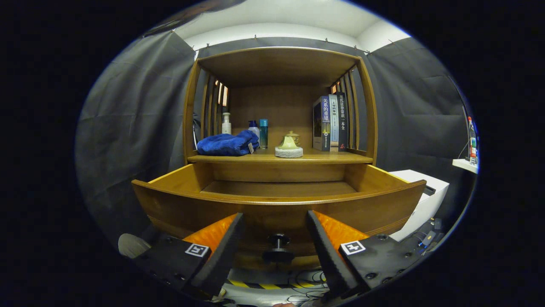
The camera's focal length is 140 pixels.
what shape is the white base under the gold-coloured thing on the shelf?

it's round, like a short disc.

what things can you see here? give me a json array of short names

["wooden cabinet", "open drawer", "blue cloth", "books", "bottles", "gold-coloured ornament", "gripper fingers", "dark curtain", "white box", "cables"]

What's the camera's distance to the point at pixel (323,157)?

392 mm

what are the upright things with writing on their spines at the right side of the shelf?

a few books

